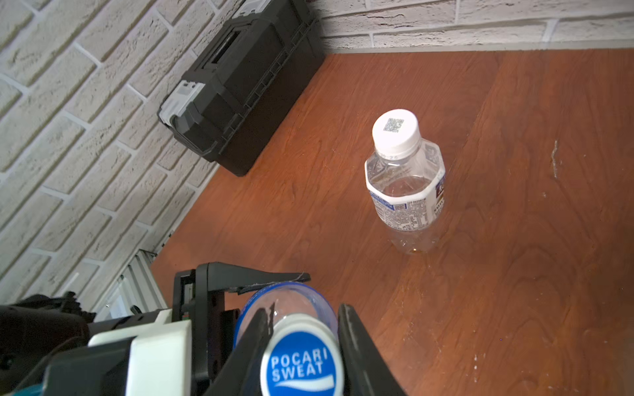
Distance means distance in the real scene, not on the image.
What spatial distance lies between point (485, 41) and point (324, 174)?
14.45 inches

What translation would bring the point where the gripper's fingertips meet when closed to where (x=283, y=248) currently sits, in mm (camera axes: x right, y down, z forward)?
(-42, 41, 313)

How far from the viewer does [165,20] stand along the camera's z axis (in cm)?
49.5

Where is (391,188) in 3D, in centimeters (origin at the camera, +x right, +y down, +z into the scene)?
(6.8, -0.4, 17.7)

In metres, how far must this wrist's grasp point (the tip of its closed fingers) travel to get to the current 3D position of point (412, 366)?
0.245

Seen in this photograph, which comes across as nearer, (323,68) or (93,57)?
(93,57)

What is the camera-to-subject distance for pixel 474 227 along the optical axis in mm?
290

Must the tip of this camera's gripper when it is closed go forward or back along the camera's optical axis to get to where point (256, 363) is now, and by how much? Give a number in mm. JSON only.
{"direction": "back", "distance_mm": 24}

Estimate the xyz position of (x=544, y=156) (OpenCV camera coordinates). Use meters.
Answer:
(0.313, -0.046, 0.291)

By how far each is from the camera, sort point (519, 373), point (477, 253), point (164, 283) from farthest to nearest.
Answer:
point (164, 283) > point (477, 253) > point (519, 373)

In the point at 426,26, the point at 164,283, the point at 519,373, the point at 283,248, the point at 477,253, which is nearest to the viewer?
the point at 519,373

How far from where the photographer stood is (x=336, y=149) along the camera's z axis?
455mm

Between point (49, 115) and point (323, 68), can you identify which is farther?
point (323, 68)

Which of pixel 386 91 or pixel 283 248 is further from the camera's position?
pixel 386 91

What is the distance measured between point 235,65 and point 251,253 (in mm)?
350

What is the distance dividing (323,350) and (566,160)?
1.292 ft

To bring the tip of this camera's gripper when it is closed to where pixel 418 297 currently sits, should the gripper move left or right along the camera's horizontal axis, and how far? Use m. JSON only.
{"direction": "right", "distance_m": 0.143}

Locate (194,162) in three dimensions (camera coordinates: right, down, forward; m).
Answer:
(-0.319, -0.085, 0.638)

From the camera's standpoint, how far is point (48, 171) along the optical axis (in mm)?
440

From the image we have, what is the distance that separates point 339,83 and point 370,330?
0.486 m

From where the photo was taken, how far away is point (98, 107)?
18.20 inches

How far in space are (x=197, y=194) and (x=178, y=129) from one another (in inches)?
10.94

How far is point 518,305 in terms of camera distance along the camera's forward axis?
242 mm

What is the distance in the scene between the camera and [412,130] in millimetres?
146

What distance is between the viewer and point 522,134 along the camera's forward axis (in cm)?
31.4

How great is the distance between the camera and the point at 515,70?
36.1cm

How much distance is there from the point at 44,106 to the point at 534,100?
0.827 metres
